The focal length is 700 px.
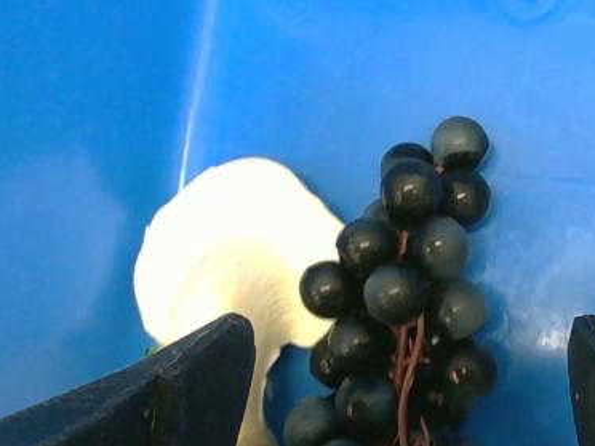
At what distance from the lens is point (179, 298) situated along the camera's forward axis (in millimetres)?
237

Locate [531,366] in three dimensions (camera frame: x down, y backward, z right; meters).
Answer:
(0.045, -0.206, 0.073)

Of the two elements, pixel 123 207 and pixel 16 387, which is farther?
pixel 123 207

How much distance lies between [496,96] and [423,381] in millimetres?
96

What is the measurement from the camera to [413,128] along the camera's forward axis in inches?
9.19

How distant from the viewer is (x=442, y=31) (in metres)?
0.233

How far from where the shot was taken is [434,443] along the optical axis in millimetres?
186

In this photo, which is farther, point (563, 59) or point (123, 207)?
point (123, 207)

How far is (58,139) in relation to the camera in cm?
23.0

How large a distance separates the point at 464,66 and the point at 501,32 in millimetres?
16

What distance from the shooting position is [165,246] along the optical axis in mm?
249

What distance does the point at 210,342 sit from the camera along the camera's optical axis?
129mm

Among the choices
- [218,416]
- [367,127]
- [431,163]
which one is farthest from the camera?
[367,127]

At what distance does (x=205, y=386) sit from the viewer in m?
0.125

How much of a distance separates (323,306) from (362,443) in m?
0.041

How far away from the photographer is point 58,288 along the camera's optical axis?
235 mm

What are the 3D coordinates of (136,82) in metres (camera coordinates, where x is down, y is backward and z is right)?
(-0.047, -0.252, -0.052)

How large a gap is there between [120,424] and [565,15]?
0.619 ft

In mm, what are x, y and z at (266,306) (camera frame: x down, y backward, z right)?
(26, -226, -9)

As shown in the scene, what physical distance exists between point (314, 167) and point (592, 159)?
0.095m

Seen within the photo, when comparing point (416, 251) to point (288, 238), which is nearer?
point (416, 251)

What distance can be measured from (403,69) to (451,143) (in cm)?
4.2

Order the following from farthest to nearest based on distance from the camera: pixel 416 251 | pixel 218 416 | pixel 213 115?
pixel 213 115, pixel 416 251, pixel 218 416
